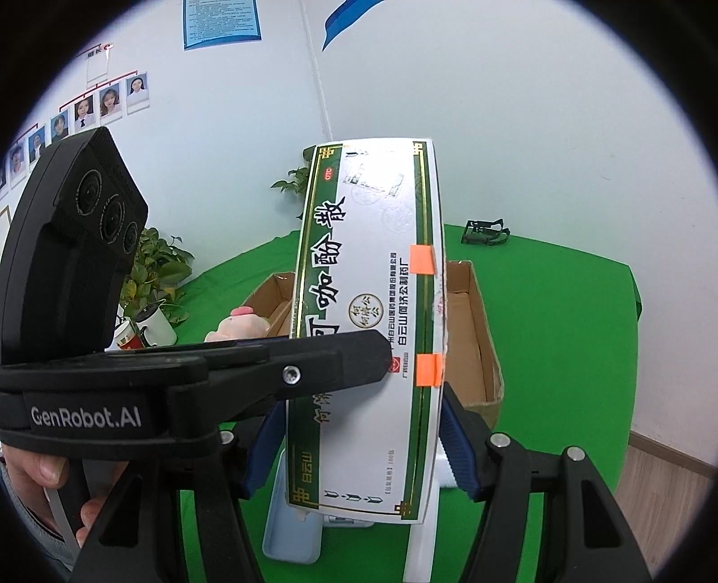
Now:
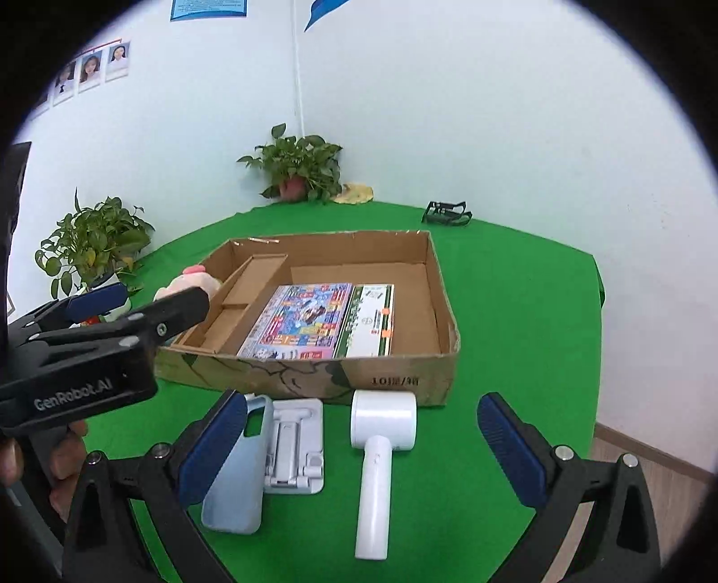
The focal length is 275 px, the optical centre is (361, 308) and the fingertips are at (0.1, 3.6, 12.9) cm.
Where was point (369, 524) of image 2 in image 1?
[417, 551]
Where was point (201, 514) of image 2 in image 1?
[262, 544]
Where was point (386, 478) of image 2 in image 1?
[433, 514]
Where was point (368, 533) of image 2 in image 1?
[415, 559]
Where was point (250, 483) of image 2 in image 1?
[311, 518]
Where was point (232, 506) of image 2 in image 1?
[294, 539]
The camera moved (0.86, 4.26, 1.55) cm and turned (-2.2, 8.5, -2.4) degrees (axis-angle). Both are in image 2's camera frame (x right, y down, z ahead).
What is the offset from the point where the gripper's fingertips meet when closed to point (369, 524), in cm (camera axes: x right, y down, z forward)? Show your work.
Match in image 1: (417, 551)
Lens distortion: too large to triangulate
Depth by eye ≈ 15.2 cm
Right of the camera ≈ 0.6 cm
Down from the camera ≈ 15.4 cm
Offset = (right, down, depth) − fingertips = (0.6, 15.4, 15.2) − (0.1, 3.6, 12.9) = (0.5, 11.8, 2.3) cm
If I closed now, would that point be between the fingertips? no
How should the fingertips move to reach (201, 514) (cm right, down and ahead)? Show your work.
Match in image 1: (262, 544)
Lens distortion: too large to triangulate
Depth by eye ≈ 16.8 cm
Right of the camera ≈ -14.9 cm
Down from the camera ≈ 19.1 cm
Offset = (right, down, depth) − fingertips = (-14.9, 19.1, 16.8) − (0.1, 3.6, 12.9) = (-15.0, 15.5, 3.9) cm
If I closed now, would that point be between the fingertips? no
